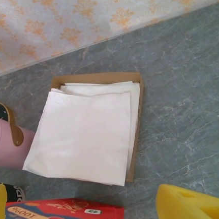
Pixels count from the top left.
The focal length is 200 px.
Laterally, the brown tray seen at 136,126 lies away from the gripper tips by 109 mm to the right.
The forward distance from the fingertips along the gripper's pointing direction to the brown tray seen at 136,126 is 281 mm.
